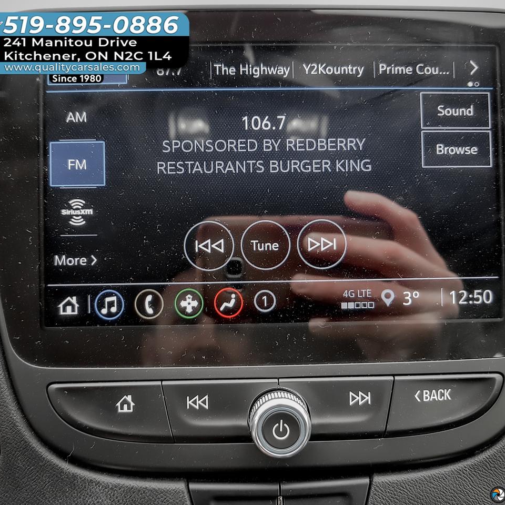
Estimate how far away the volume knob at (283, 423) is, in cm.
18.8
